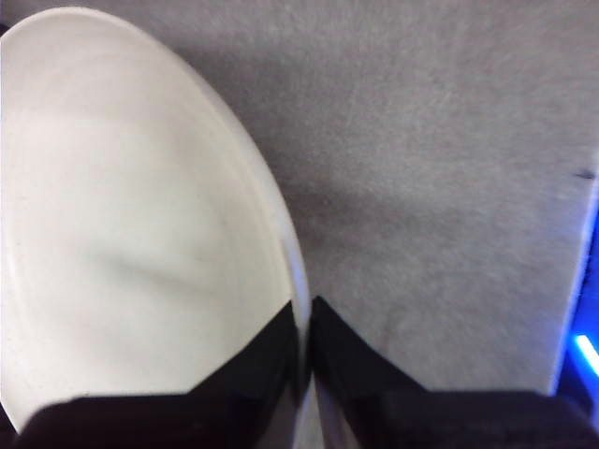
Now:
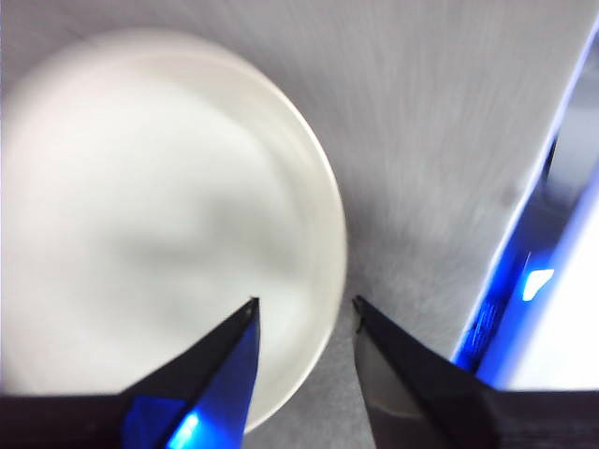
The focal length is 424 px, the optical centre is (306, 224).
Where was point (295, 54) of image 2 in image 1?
[363, 89]
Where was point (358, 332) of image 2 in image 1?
on the gripper
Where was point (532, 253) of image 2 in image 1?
out of view
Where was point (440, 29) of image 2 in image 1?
[490, 39]
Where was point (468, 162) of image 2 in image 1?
[540, 149]
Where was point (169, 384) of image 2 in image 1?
on the gripper
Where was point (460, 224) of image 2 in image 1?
[545, 205]
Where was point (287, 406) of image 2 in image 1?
hidden
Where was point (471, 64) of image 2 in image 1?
[525, 63]
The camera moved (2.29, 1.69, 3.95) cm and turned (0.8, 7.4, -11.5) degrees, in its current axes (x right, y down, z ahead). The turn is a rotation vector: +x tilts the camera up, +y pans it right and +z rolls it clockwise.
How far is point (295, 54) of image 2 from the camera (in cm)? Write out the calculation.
Same point in image 1: (363, 89)
Lens distortion: small
With the camera's turn undone = (363, 89) rotated by (-0.8, -7.4, 11.5) degrees = (333, 106)
Shift in y = 106 - 54 = 52 px
Pixels from centre = 106 - 224 = -118 px
Depth = (focal length * move down - pixels from centre * move ahead) / shift = (424 * 1.69 - (-118) * 3.95) / 52 = (716.56 - (-466.1)) / 52 = 1182.66 / 52 = 22.7 cm
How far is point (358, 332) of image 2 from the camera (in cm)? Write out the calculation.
Same point in image 1: it moves with the camera, so can't triangulate
Depth ~ 12.0 cm
